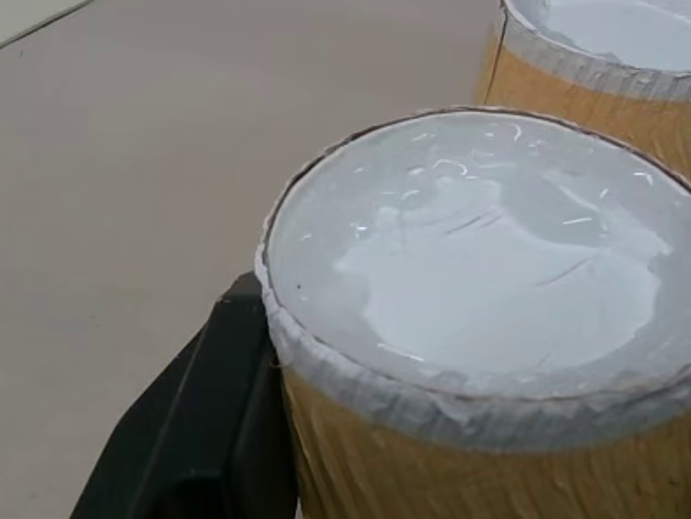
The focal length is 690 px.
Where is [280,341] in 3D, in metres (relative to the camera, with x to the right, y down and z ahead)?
(-0.006, 0.008, 0.069)

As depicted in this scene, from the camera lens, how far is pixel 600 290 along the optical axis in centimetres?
6.9

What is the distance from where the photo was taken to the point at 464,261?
0.243 feet

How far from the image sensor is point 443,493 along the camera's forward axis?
62 millimetres

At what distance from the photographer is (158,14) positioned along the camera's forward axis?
292 millimetres

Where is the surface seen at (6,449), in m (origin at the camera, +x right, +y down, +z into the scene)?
(-0.067, 0.038, 0.145)

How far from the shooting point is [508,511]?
2.41 inches

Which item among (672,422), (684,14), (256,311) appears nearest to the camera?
(672,422)

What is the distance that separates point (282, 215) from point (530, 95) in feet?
0.193

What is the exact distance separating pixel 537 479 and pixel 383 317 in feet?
0.067

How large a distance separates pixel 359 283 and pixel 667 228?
36mm

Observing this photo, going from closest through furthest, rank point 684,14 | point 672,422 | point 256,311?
1. point 672,422
2. point 256,311
3. point 684,14

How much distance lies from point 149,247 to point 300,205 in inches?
4.63

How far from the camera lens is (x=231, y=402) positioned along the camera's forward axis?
67 millimetres

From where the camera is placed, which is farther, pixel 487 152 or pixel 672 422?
pixel 487 152

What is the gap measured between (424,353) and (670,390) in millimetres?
22

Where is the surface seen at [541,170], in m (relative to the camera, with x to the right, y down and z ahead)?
(0.024, -0.011, 0.083)

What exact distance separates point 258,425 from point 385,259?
0.071ft

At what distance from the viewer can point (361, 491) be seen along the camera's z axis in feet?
0.219

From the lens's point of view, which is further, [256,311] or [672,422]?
[256,311]

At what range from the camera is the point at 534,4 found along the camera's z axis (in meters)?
0.124

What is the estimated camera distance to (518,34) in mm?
116

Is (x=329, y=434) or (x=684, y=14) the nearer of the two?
(x=329, y=434)
